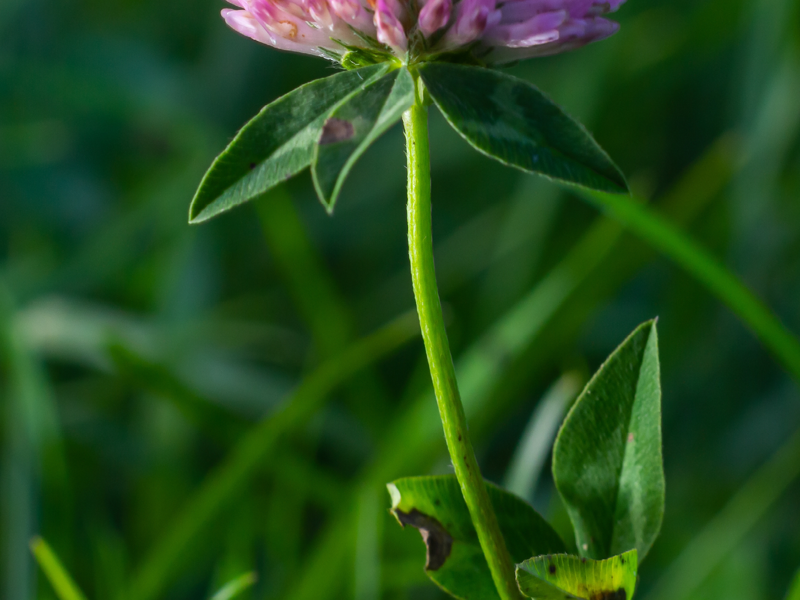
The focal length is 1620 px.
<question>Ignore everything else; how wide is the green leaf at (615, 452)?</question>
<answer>Looks like 0.3 in.</answer>
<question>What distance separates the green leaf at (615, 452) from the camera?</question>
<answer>The camera is 4.4 in from the green leaf at (615, 452).</answer>
